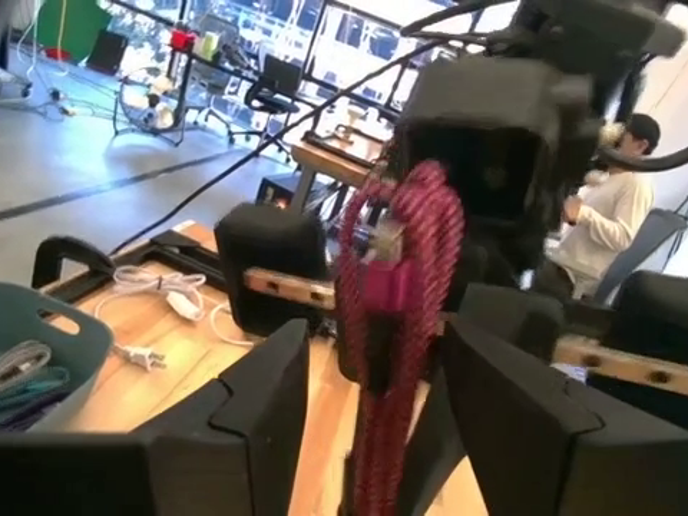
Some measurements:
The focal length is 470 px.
Prompt: What distance is the surface at (466, 380) from the camera at?
Options: 40cm | 85cm | 19cm | 9cm
Response: 9cm

Prompt: How far off is the surface at (516, 320) from whoever took this picture?
Options: 30cm | 15cm | 115cm | 58cm
Response: 15cm

Prompt: Give the depth of the surface at (105, 88) relative to the camera.
Options: 466cm | 266cm
Response: 466cm

Prompt: Tell me which of the surface at (687, 420) and the surface at (383, 453) is more distant from the lens.
Options: the surface at (687, 420) | the surface at (383, 453)
Response: the surface at (687, 420)

Prompt: Is the camera more than 100cm away from the surface at (102, 214)?
Options: Yes | No
Response: Yes

